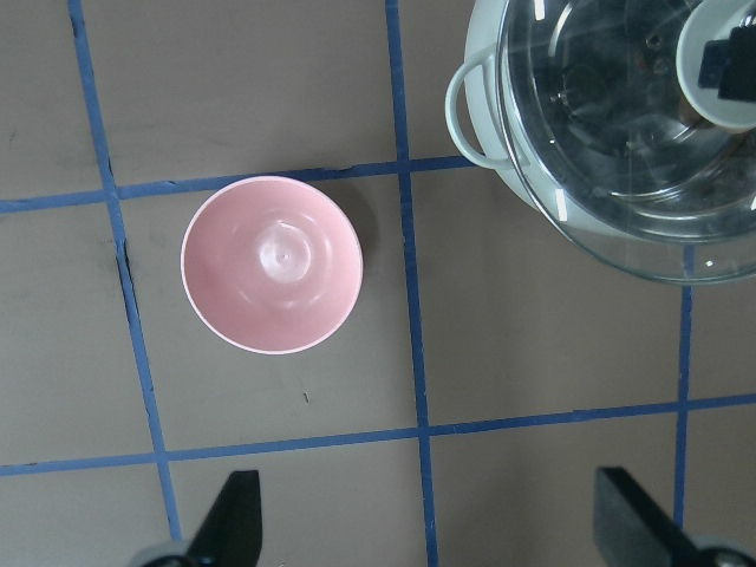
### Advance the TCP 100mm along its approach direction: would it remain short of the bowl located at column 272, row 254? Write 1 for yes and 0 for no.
1

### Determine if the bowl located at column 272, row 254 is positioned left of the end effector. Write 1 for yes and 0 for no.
1

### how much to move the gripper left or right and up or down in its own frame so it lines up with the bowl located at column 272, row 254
102mm left, then 52mm up

